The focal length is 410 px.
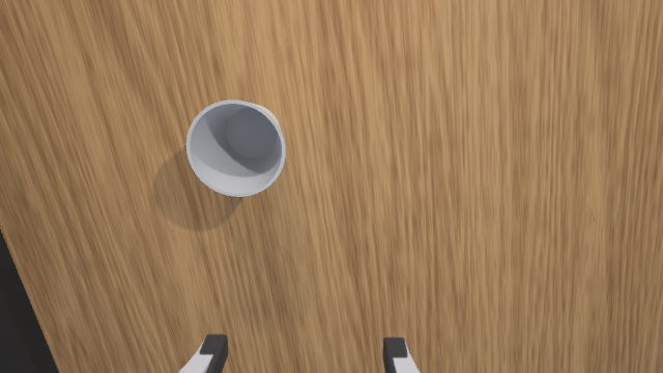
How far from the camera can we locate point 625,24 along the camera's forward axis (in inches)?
15.51

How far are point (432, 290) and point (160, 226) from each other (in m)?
0.313

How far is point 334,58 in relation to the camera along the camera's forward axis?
0.400 meters

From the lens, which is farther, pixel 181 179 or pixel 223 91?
pixel 181 179

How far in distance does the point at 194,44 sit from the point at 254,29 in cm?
5.9

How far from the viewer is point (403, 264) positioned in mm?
468

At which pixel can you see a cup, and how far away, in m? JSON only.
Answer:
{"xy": [236, 147], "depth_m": 0.420}

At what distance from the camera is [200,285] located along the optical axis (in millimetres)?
472

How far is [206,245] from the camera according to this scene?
1.499ft

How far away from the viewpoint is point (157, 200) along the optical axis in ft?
1.446

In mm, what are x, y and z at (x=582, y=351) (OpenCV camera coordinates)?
(307, 202, 507)

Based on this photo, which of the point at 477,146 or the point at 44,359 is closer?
the point at 477,146

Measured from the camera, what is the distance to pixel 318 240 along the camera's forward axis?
45.7 cm

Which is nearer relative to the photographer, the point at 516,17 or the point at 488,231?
the point at 516,17

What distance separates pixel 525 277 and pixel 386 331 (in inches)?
6.76

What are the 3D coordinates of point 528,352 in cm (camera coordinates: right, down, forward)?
(24.1, 20.3, 50.6)

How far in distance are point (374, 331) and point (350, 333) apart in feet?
0.093

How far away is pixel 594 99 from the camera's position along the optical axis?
41.5cm
